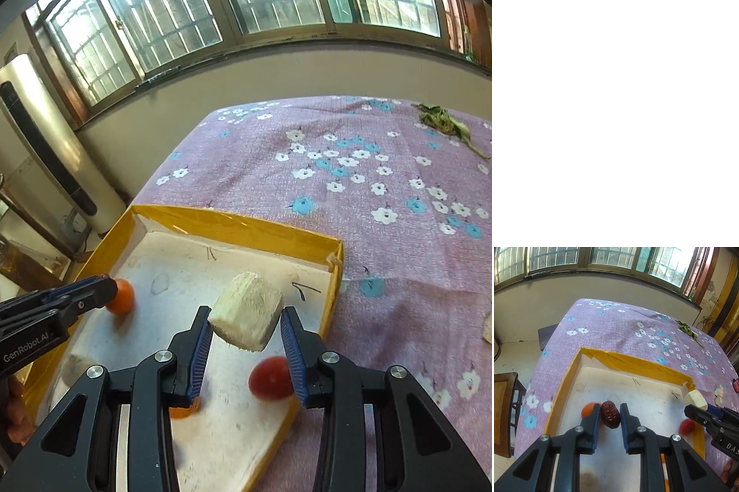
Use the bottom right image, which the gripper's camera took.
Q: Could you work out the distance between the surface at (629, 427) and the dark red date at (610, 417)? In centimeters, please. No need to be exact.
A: roughly 3 centimeters
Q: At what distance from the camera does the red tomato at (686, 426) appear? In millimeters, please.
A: roughly 152 millimeters
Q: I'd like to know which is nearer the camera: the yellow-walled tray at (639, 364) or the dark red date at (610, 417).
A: the dark red date
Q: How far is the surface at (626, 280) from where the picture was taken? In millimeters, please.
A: roughly 830 millimeters
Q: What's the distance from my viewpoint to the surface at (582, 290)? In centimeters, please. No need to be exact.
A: roughly 86 centimeters
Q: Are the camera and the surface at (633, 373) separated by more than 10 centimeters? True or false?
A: true
